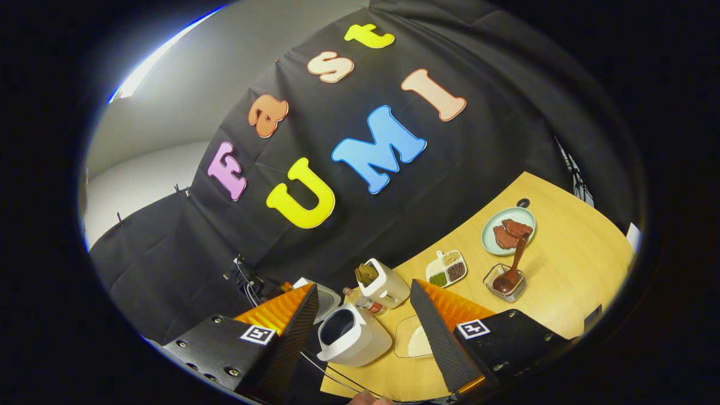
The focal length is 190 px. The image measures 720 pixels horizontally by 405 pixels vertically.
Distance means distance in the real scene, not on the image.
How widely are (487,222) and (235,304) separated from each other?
1680 mm

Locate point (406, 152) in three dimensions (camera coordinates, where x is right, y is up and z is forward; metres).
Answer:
(0.200, 0.245, 0.781)

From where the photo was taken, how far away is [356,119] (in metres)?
0.75

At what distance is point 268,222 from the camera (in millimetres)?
923

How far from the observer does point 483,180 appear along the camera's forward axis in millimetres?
761

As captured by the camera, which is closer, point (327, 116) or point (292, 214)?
point (327, 116)

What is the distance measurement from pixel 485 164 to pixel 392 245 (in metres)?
0.65

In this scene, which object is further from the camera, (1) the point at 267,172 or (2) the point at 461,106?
(1) the point at 267,172

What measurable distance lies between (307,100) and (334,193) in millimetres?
523

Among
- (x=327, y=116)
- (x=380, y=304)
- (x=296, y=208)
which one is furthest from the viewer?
(x=296, y=208)

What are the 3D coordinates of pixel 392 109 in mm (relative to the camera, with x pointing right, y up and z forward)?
(137, 454, 721)

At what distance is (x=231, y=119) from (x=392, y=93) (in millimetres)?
848

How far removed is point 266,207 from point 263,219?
0.09 metres

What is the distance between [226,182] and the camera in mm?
866

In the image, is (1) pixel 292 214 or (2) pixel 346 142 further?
(1) pixel 292 214

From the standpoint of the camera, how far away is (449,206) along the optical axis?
835mm

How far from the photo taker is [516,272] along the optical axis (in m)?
0.30

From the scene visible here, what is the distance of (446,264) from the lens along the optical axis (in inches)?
25.03

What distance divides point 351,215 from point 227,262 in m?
0.93

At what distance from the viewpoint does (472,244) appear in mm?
615

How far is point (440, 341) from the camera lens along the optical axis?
2.74 inches

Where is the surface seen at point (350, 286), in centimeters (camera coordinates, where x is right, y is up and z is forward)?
(-5.8, -56.1, 101.9)

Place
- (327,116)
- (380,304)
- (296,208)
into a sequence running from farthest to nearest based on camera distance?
(296,208), (327,116), (380,304)
